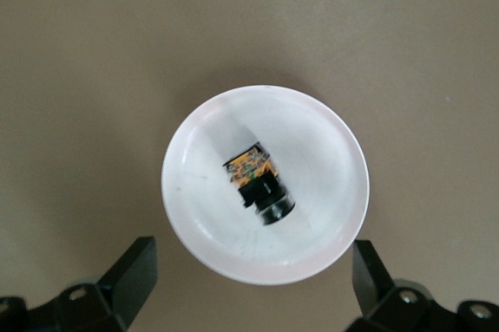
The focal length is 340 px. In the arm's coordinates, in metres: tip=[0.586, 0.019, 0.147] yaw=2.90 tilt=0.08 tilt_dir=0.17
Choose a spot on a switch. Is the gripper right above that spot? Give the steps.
Switch: pixel (258, 185)
Going straight down, the gripper lands at: (276, 176)
Error right in the image ≈ -0.015 m
Error up in the image ≈ -0.006 m
Image right, in the arm's axes = (cos(yaw), sin(yaw)) = (cos(2.90), sin(2.90)) = (-0.971, 0.239)
Image up, in the arm's axes = (-sin(yaw), cos(yaw)) = (-0.239, -0.971)
Move = error right · image right + error up · image up = -0.015 · (-0.971, 0.239) + (-0.006) · (-0.239, -0.971) = (0.016, 0.002) m
Goal = tip + move = (0.586, 0.019) + (0.016, 0.002) = (0.602, 0.021) m
Length of the move = √(0.016² + 0.002²) = 0.016 m
Lined up (within 0.02 m)? 0.016 < 0.02, so yes
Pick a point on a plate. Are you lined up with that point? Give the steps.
Plate: pixel (208, 219)
Going straight down, the gripper lands at: (276, 176)
Error right in the image ≈ -0.065 m
Error up in the image ≈ -0.049 m
Image right, in the arm's axes = (cos(yaw), sin(yaw)) = (cos(2.90), sin(2.90)) = (-0.971, 0.239)
Image up, in the arm's axes = (-sin(yaw), cos(yaw)) = (-0.239, -0.971)
Move = error right · image right + error up · image up = -0.065 · (-0.971, 0.239) + (-0.049) · (-0.239, -0.971) = (0.075, 0.032) m
Goal = tip + move = (0.586, 0.019) + (0.075, 0.032) = (0.661, 0.051) m
Length of the move = √(0.075² + 0.032²) = 0.082 m
Lined up (within 0.02 m)? 0.082 ≥ 0.02, so no
